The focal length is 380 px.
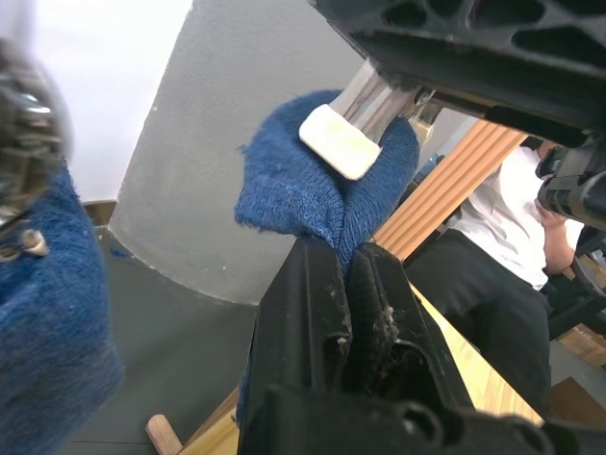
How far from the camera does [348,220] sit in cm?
9.6

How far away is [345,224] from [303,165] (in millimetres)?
19

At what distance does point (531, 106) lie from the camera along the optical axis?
0.237 feet

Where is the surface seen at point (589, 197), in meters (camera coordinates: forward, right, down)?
(0.078, 0.060, -0.006)

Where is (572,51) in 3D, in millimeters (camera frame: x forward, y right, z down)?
(63, 46, -30)

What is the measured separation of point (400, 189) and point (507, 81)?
39 millimetres

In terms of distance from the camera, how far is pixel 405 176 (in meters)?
0.10

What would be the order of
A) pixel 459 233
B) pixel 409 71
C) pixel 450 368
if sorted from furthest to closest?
pixel 459 233 > pixel 409 71 > pixel 450 368

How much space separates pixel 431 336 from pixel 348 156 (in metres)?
0.05

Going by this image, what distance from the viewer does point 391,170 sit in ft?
0.34

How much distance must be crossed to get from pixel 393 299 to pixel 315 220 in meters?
0.03

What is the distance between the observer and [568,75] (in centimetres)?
6.5

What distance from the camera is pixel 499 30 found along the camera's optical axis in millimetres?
65

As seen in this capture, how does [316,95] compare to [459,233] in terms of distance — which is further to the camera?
[459,233]

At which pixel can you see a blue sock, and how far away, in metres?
(313,195), 0.096 metres

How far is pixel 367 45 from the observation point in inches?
3.44

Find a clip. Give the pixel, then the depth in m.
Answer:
(343, 140), 0.097 m

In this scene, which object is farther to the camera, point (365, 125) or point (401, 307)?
point (365, 125)

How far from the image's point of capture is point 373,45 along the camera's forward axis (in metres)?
0.09
